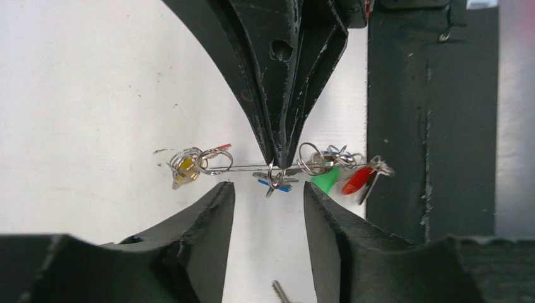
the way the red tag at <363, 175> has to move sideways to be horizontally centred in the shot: left.
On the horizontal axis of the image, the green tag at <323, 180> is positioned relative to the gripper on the right.
